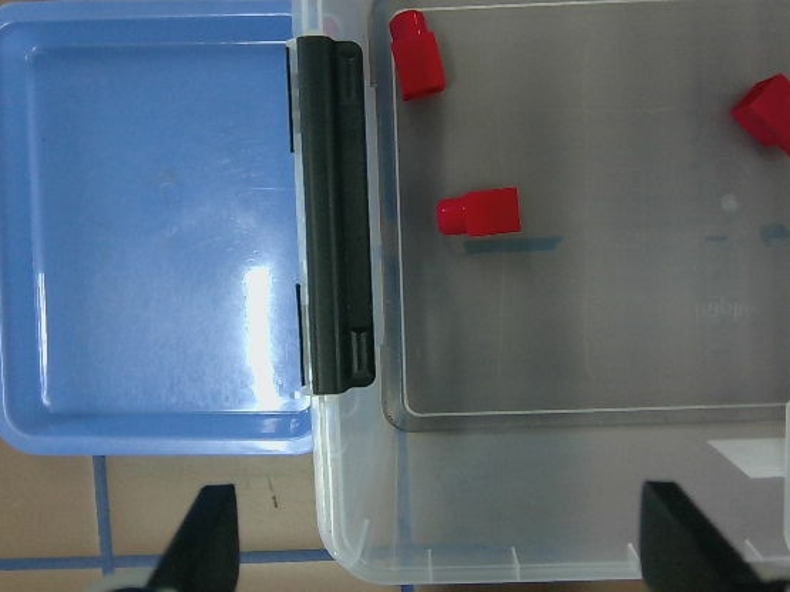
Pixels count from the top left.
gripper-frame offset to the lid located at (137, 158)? Left 0.209 meters / up 0.093 meters / forward 0.358 meters.
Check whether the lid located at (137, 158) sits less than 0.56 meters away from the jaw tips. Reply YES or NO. YES.
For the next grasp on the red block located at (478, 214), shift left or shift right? Right.
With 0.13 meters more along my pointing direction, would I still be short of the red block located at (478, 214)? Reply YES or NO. YES.
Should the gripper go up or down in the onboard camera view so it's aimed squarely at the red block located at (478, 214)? Up.
